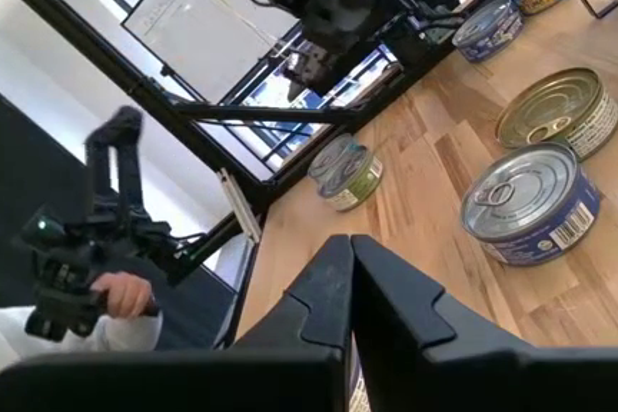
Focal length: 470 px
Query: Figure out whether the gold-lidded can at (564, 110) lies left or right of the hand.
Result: right
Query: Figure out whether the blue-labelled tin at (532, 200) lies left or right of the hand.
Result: right
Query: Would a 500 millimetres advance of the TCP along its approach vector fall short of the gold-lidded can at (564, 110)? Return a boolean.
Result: false
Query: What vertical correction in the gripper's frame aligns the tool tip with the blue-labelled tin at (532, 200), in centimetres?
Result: down by 6.5 centimetres
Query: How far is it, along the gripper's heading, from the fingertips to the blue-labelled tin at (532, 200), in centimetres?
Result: 17.8 centimetres
